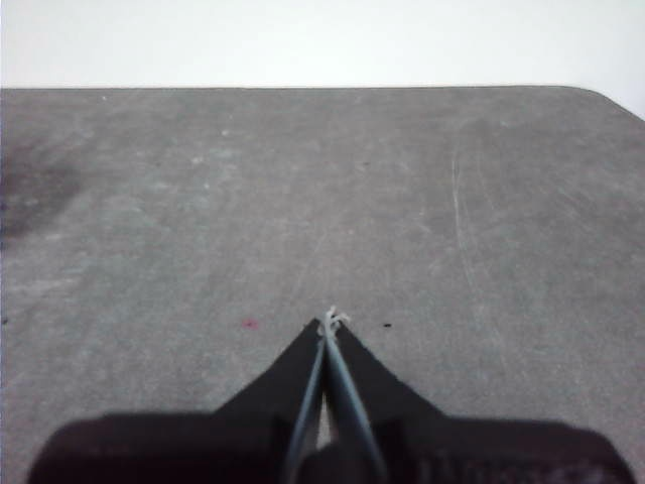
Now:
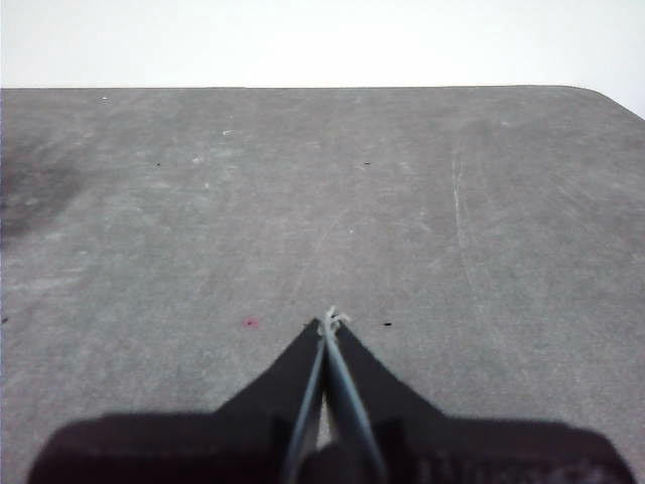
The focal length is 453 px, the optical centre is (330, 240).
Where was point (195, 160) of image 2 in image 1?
[194, 161]
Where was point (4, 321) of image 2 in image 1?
[4, 322]
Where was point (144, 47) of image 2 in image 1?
[144, 47]
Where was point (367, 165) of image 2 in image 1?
[366, 166]
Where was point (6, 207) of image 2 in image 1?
[6, 207]
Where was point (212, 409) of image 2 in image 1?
[211, 410]
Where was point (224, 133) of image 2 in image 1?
[223, 133]
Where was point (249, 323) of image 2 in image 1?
[249, 324]
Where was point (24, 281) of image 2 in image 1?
[24, 282]
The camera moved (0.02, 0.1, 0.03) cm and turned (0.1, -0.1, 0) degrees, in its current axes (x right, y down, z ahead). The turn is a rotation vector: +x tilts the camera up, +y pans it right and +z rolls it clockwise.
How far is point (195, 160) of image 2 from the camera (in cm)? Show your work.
Same point in image 1: (194, 161)
Lens distortion: small
With the camera's turn undone = (194, 161) rotated by (-0.1, 0.1, 0) degrees = (195, 162)
Parallax in y = 162 - 160 = 2 px, too small to triangulate
Depth ~ 49.5 cm
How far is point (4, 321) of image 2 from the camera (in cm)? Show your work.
Same point in image 1: (4, 322)
Lens distortion: small
With the camera's turn undone = (4, 322) rotated by (-0.1, 0.1, 0) degrees = (5, 323)
Parallax in y = 323 - 321 = 2 px, too small to triangulate
Depth ~ 29.4 cm
